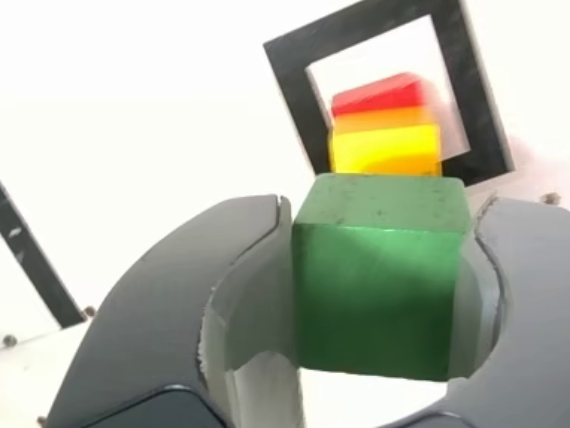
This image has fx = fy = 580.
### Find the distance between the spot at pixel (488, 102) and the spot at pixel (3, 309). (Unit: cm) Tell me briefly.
Approximately 31.4 cm.

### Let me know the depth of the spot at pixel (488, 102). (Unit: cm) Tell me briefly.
Close to 29.2 cm.

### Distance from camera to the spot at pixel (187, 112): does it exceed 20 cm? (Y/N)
Y

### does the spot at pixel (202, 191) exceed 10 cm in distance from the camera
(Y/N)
Y

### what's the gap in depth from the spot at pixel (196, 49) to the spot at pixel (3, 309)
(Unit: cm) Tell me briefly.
Roughly 6.9 cm.

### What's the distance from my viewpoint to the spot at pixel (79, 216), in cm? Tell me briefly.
About 34.0 cm from the camera.

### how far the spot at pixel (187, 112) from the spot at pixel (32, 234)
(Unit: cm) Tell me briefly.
Around 12.5 cm, point to point.

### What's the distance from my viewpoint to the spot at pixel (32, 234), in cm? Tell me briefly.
Around 34.8 cm.

